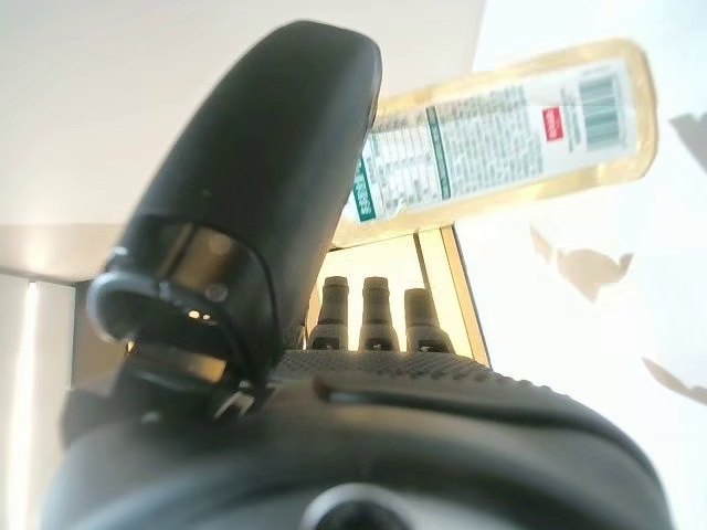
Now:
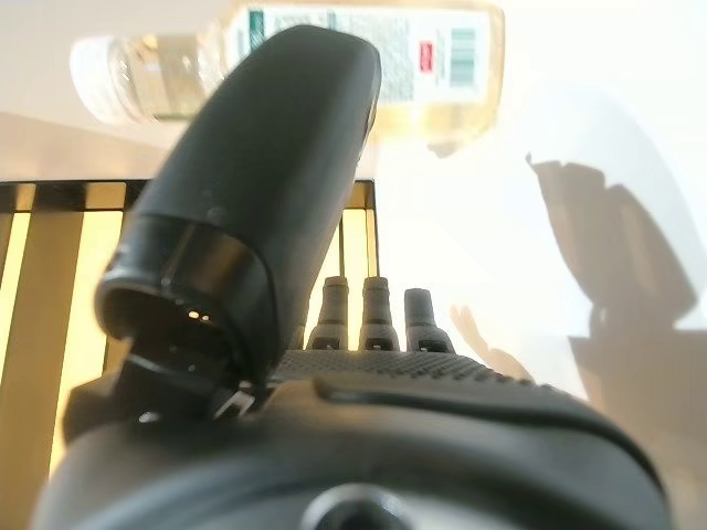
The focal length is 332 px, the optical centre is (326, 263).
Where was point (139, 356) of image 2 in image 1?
on the gripper
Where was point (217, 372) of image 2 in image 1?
on the gripper
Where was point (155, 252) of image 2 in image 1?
on the gripper
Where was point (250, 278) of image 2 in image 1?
on the gripper
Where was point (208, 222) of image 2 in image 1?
on the gripper
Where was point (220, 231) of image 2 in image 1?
on the gripper
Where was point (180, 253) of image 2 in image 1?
on the gripper
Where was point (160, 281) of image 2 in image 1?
on the gripper
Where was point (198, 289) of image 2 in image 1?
on the gripper
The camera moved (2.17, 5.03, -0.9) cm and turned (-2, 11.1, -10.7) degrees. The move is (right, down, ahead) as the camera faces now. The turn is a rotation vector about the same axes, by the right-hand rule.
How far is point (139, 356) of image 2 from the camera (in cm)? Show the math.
Match in image 1: it moves with the camera, so can't triangulate
Estimated depth ≈ 5.5 cm
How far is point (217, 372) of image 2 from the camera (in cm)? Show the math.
Match in image 1: it moves with the camera, so can't triangulate
Estimated depth ≈ 5.5 cm
